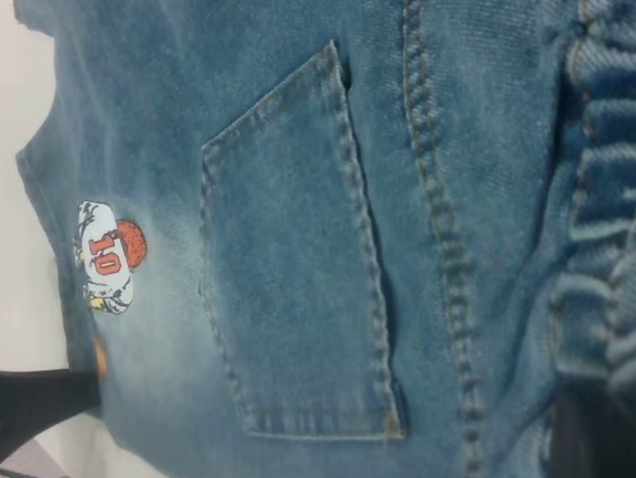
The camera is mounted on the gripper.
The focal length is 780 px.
Measured from the camera, the spot at pixel (74, 18) is 35.2 centimetres away.
Measured from the camera, the patch pocket located at (293, 259) is 26.8 centimetres away.
Measured from the camera, the spot at pixel (527, 162) is 16.6 centimetres away.
Measured from the camera, the spot at pixel (312, 321) is 26.3 centimetres away.
Measured from the camera, the spot at pixel (257, 118) is 27.3 centimetres away.
Measured from the camera, the spot at pixel (228, 8) is 26.2 centimetres away.
